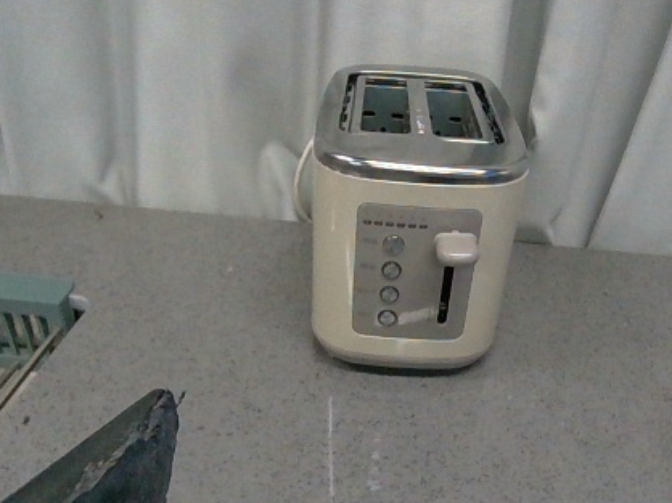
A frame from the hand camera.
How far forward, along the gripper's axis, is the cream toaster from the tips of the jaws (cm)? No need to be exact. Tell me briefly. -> Approximately 32 centimetres.
